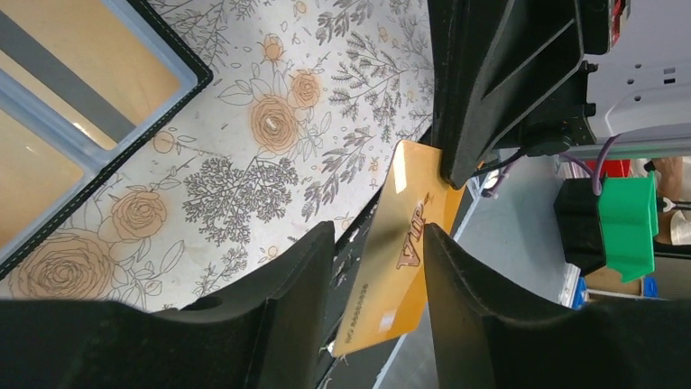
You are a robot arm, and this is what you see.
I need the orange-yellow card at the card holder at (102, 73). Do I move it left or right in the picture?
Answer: left
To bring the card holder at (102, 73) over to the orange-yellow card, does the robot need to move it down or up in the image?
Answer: down
